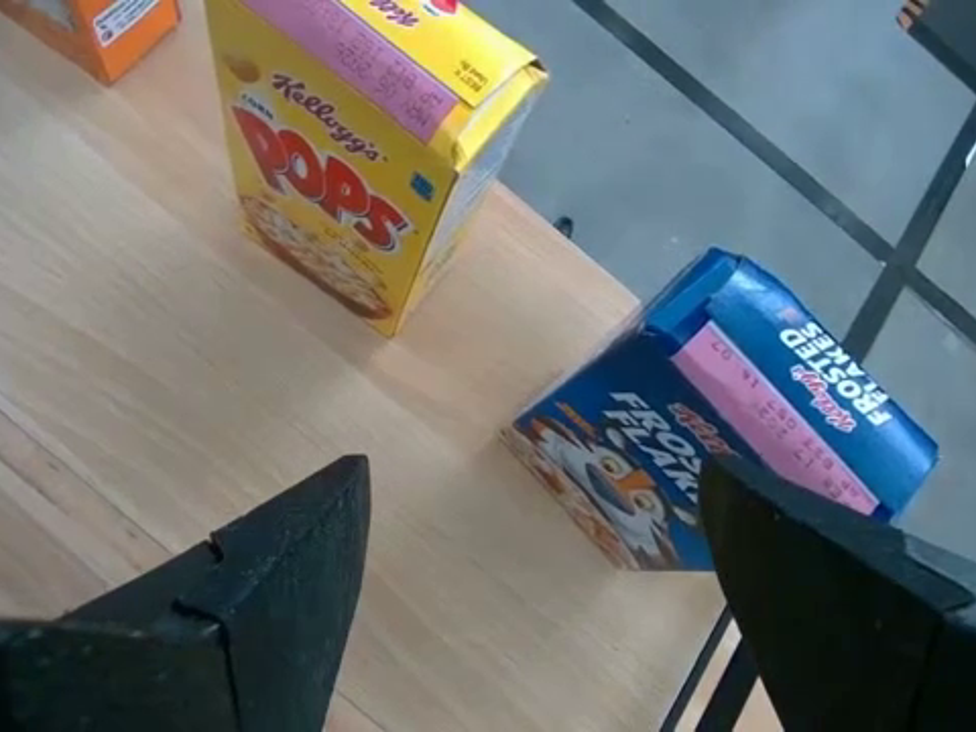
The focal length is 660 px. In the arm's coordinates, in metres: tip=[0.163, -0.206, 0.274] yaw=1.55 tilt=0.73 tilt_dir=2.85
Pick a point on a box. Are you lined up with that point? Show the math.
Box: pixel (379, 90)
Spot straight below the gripper: (417, 543)
Offset right in the image ≈ -0.031 m
Offset up in the image ≈ 0.087 m
Image right, in the arm's axes = (cos(yaw), sin(yaw)) = (cos(1.55), sin(1.55)) = (0.021, 1.000)
Image up, in the arm's axes = (-sin(yaw), cos(yaw)) = (-1.000, 0.021)
Move = offset right × image right + offset up × image up = -0.031 × (0.021, 1.000) + 0.087 × (-1.000, 0.021) = (-0.088, -0.029) m
New position = tip + move = (0.163, -0.206) + (-0.088, -0.029) = (0.075, -0.235) m
Distance to move = √((-0.088)² + (-0.029)²) = 0.093 m
Lined up (within 0.02 m)? 0.093 ≥ 0.02, so no
